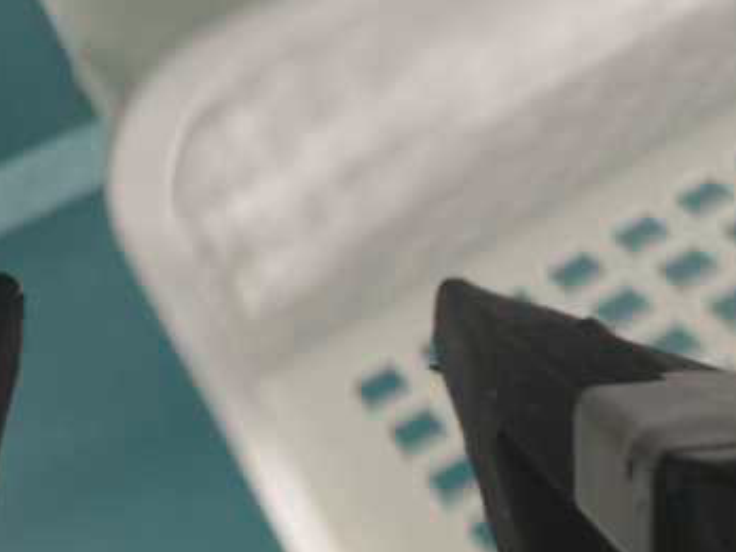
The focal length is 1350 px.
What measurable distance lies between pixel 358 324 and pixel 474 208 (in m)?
0.035

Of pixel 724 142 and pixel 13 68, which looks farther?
pixel 724 142

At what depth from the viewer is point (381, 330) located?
0.281m

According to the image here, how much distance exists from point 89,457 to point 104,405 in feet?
0.043

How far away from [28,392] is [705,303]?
13.2 centimetres

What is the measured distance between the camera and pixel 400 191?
277 millimetres

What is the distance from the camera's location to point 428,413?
0.269 meters

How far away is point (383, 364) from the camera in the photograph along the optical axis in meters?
0.275

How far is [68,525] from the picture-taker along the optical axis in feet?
0.922

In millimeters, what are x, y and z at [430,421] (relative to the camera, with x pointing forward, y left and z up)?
(268, -12, -29)

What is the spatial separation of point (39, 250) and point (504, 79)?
0.101 m

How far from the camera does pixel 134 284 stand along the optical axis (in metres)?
0.260

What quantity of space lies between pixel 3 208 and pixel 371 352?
81 mm

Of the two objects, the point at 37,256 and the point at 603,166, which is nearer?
the point at 37,256

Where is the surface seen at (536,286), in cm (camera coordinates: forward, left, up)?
(28.0, -3.4, -0.2)

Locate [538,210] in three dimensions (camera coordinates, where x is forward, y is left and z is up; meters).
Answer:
(0.294, -0.037, 0.014)

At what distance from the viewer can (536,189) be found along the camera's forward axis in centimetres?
29.1

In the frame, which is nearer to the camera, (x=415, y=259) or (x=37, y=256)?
(x=37, y=256)

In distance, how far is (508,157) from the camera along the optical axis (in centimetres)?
28.5

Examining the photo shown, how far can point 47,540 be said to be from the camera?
281 millimetres

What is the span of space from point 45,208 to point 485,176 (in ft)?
0.307
